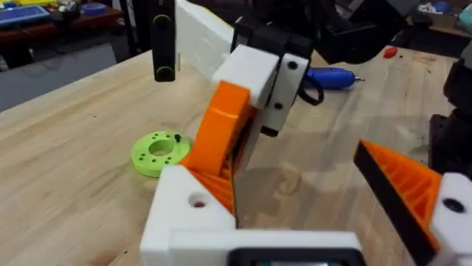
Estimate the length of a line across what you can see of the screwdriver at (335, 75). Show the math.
Real size ≈ 4.7 cm
Endpoints: (335, 68), (335, 89)
Size in the image = 89 − 68 = 21 px
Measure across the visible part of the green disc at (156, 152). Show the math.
Real size ≈ 8.5 cm
Endpoints: (135, 167), (182, 135)
Size in the image = √((182 − 135)² + (167 − 135)²) = 57 px
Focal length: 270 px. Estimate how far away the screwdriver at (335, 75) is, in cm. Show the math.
Distance from the camera = focal length × real size / size in the image = 270 × 4.7 / 21 = 60.4 cm
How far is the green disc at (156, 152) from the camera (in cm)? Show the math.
Distance from the camera = focal length × real size / size in the image = 270 × 8.5 / 57 = 40.3 cm
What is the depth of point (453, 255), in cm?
9.6
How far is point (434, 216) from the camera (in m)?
0.110
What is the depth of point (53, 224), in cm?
32.4
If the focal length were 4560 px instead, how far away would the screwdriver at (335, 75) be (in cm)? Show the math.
Distance from the camera = focal length × real size / size in the image = 4560 × 4.7 / 21 = 1020.6 cm
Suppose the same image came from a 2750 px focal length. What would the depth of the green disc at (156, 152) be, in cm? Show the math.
Distance from the camera = focal length × real size / size in the image = 2750 × 8.5 / 57 = 410.1 cm
